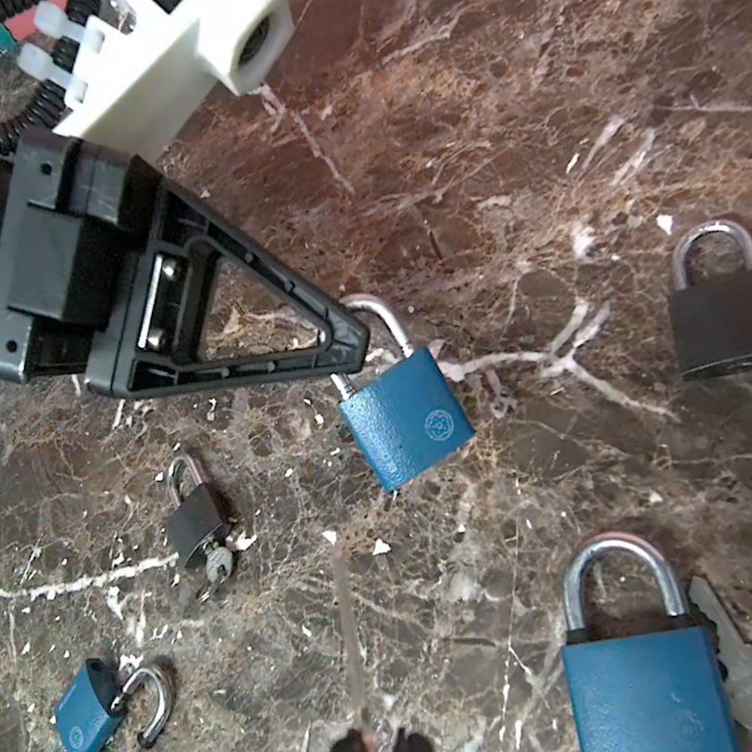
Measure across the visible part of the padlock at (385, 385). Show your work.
Actual size ≈ 3.6 cm
Opposite edges: (341, 411), (433, 357)
Size in pixels = √((433 - 341)² + (411 - 357)²) = 107 px
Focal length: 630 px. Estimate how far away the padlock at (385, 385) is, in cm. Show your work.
Distance = focal length × actual size / size in pixels = 630 × 3.6 / 107 = 21.2 cm
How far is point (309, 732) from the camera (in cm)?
26.6
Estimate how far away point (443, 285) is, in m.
0.285
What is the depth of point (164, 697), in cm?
30.9
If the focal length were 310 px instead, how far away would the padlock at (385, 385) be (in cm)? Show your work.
Distance = focal length × actual size / size in pixels = 310 × 3.6 / 107 = 10.4 cm
